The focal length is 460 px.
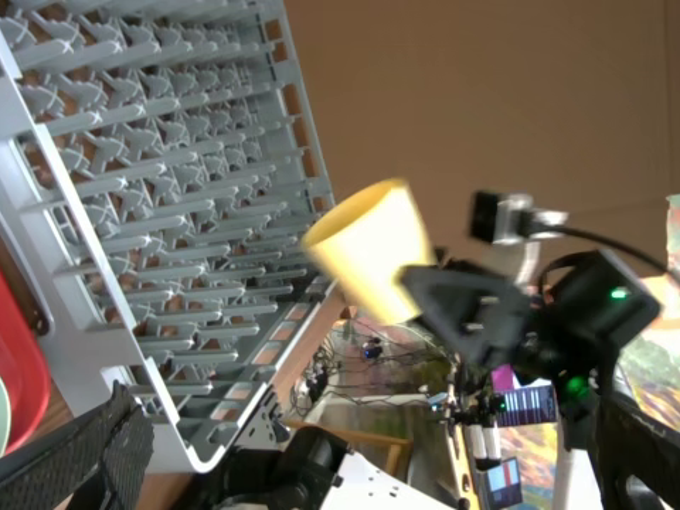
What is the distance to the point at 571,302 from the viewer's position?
355 mm

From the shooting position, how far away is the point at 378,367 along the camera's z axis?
299.1 centimetres

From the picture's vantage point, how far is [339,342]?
10.161 feet

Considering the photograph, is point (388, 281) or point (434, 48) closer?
point (388, 281)

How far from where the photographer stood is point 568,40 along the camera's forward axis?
0.752 m

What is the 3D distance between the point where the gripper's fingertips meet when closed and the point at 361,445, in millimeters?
2159

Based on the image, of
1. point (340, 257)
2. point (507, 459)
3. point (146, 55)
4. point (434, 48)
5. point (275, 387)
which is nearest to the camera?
point (340, 257)

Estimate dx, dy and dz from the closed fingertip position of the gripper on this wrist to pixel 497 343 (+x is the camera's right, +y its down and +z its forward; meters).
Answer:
(0.107, 0.029, 0.225)

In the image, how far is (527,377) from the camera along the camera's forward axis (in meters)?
0.375

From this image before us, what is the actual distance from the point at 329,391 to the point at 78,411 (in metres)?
2.582

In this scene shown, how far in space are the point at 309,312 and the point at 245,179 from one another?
0.210 metres

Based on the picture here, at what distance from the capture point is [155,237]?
1.614 ft

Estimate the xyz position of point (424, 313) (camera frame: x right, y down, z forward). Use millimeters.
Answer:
(57, 39, 306)

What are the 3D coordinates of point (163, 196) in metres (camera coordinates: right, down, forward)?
(-0.201, -0.067, 0.538)

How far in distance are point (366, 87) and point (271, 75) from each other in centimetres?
22.1

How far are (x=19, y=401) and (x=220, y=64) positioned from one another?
486 millimetres

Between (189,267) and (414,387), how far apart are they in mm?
2526

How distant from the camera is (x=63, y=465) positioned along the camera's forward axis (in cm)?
7.3

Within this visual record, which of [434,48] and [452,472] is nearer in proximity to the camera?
[434,48]

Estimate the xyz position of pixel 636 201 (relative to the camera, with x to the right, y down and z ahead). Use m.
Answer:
(0.544, -0.097, 0.804)

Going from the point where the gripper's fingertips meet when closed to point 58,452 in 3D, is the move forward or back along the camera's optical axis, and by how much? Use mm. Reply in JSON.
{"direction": "back", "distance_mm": 23}

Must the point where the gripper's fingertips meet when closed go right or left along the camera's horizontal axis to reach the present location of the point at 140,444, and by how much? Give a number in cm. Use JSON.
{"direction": "left", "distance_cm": 4.6}

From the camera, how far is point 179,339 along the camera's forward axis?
44.8 centimetres

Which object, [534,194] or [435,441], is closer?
[534,194]

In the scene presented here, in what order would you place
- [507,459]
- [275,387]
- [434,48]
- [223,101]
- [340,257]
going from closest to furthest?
[340,257]
[223,101]
[275,387]
[434,48]
[507,459]

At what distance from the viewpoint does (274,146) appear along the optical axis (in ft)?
2.482

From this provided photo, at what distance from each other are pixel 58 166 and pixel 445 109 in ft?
2.273
